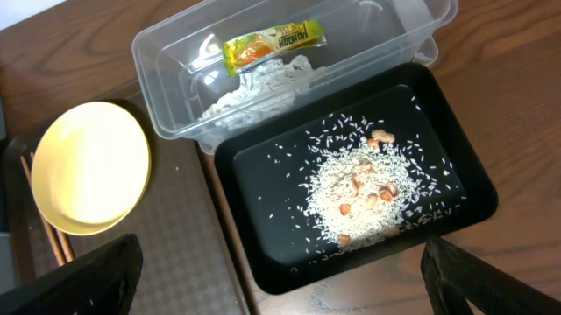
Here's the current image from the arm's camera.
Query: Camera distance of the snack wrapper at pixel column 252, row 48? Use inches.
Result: approximately 14.4 inches
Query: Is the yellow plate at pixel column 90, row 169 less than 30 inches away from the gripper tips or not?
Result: yes
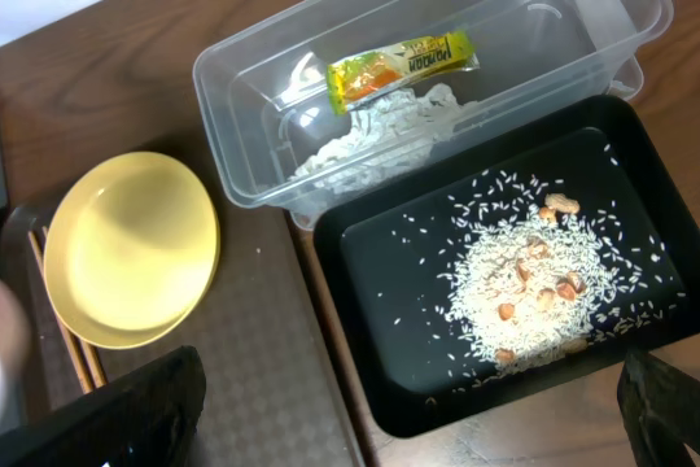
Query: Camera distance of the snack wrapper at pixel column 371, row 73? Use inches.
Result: approximately 14.5 inches
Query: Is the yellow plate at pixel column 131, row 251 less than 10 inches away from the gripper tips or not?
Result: no
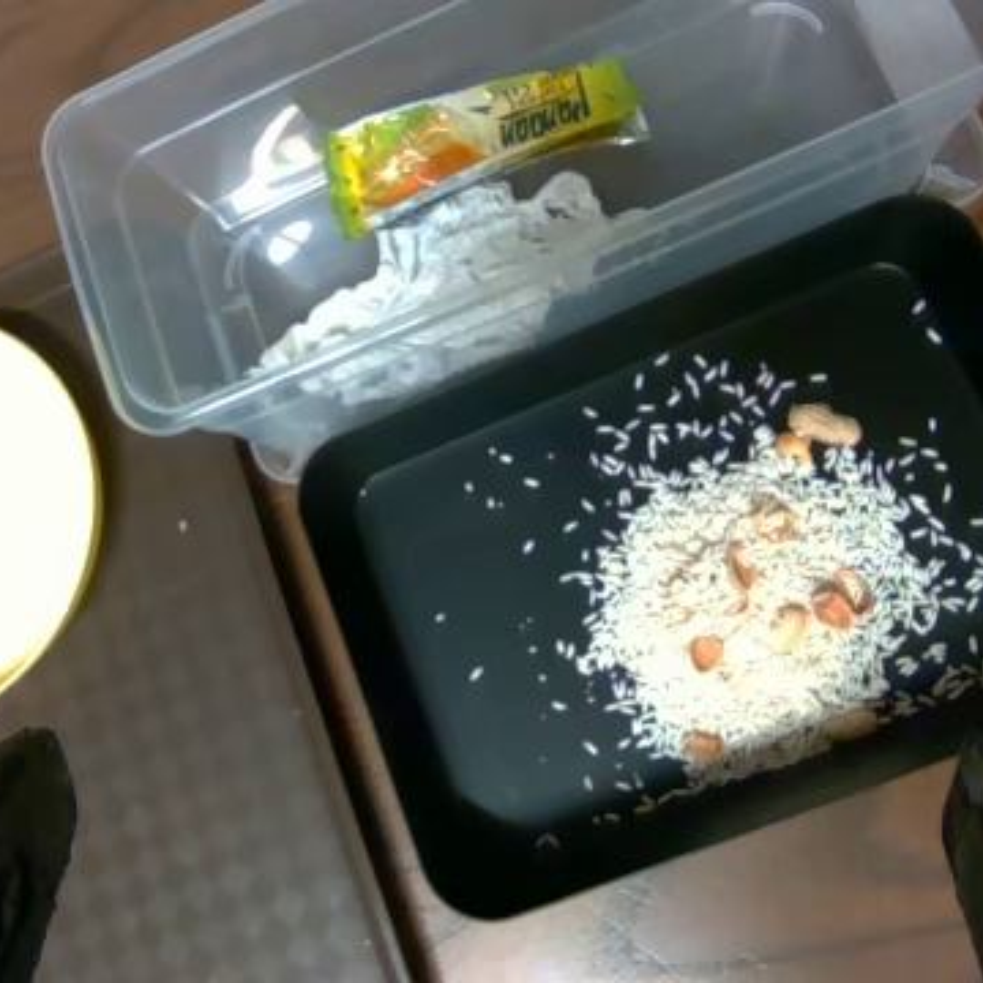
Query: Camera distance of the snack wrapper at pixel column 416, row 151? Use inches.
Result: approximately 14.4 inches
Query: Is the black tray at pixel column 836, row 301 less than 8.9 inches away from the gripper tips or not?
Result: no
